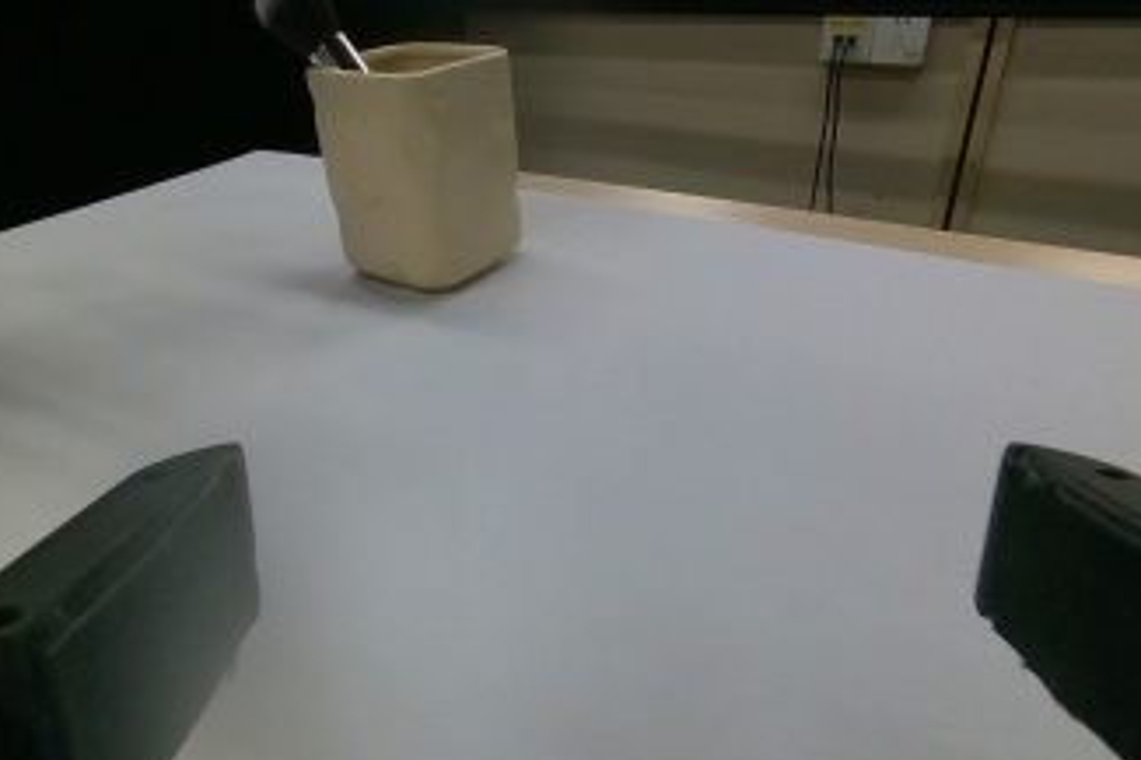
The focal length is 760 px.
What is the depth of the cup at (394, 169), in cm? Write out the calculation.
Physical size ≈ 9.8 cm
Opposite edges: (326, 176), (517, 157)
Apparent size = sqrt((517 - 326)^2 + (176 - 157)^2) = 192 px
Depth = focal length * physical size / apparent size = 760 * 9.8 / 192 = 38.8 cm
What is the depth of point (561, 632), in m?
0.206
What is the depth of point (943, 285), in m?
0.372
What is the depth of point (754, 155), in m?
1.482
